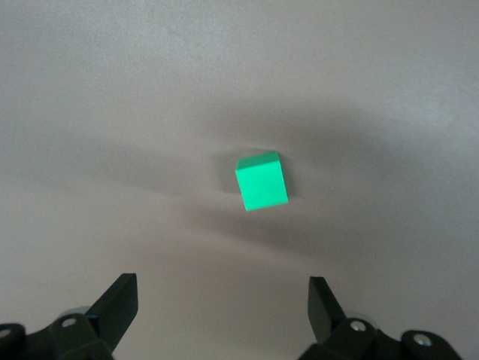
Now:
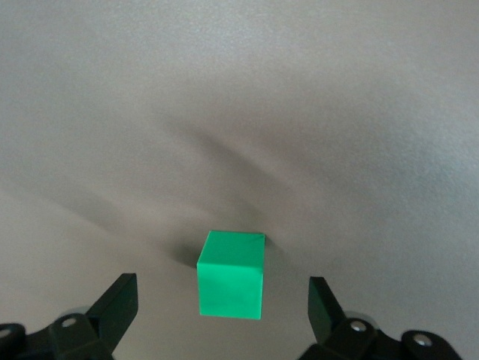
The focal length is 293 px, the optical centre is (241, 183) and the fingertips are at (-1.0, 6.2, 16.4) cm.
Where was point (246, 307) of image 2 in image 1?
[276, 194]
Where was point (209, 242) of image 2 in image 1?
[240, 161]
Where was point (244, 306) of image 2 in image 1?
[275, 194]
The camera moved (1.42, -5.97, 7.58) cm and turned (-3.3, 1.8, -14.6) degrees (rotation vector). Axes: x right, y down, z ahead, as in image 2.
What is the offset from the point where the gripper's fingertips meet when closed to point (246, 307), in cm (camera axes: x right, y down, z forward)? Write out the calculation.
Match in image 1: (276, 194)
Lens distortion: small
Corrected for the turn = (276, 194) rotated by (3.3, -1.8, 14.6) degrees = (265, 185)
Disparity in y = 185 − 307 = -122 px
Pixels from centre = 185 − 183 = 2 px
Depth = (focal length × move down − pixels from centre × move ahead) ÷ disparity = (293 × (-5.97) − 2 × 7.58) ÷ (-122) = (-1749.21 − 15.16) ÷ (-122) = -1764.37 ÷ (-122) = 14.5 cm
Right of the camera = (x − centre x) × depth ÷ focal length = (246 − 241) × 14.5 ÷ 293 = 0.2 cm
Down from the camera = (y − centre y) × depth ÷ focal length = (307 − 183) × 14.5 ÷ 293 = 6.1 cm
From the fingertips = (right, down, depth) − fingertips = (0.2, 6.1, 14.5) − (-1.0, 6.2, 16.4) = (1.2, -0.1, -1.9) cm
Between the fingers? yes
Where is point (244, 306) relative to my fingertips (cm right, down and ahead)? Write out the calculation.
Match in image 1: (275, 194)
Lens distortion: small
Corrected for the turn = (275, 194) rotated by (3.3, -1.8, 14.6) degrees = (264, 184)
Disparity in y = 184 − 306 = -122 px
Pixels from centre = 184 − 183 = 1 px
Depth = (focal length × move down − pixels from centre × move ahead) ÷ disparity = (293 × (-5.97) − 1 × 7.58) ÷ (-122) = (-1749.21 − 7.58) ÷ (-122) = -1756.79 ÷ (-122) = 14.4 cm
Right of the camera = (x − centre x) × depth ÷ focal length = (244 − 241) × 14.4 ÷ 293 = 0.1 cm
Down from the camera = (y − centre y) × depth ÷ focal length = (306 − 183) × 14.4 ÷ 293 = 6.0 cm
From the fingertips = (right, down, depth) − fingertips = (0.1, 6.0, 14.4) − (-1.0, 6.2, 16.4) = (1.1, -0.2, -2.0) cm
Between the fingers? yes
